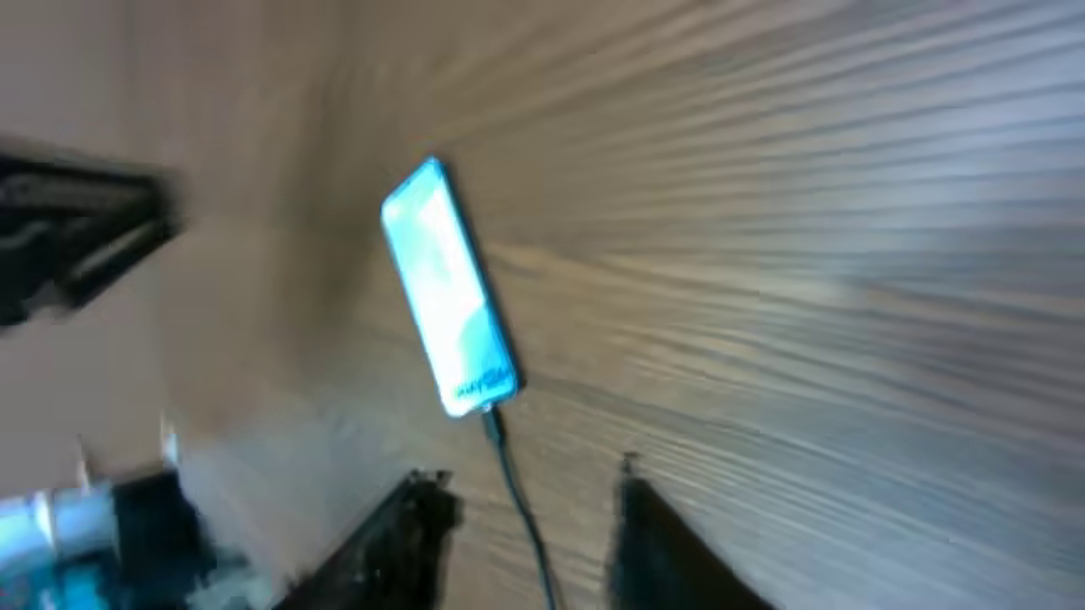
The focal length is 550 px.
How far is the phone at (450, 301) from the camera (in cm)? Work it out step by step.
Real size ~ 15.7 cm
Opposite edges: (408, 177), (485, 405)
Size in the image = sqrt((485 - 408)**2 + (405 - 177)**2) = 241 px
Distance = focal length * real size / size in the image = 550 * 15.7 / 241 = 35.8 cm
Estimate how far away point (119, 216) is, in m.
0.261
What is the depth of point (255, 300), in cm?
57.2
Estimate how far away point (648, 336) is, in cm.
27.2
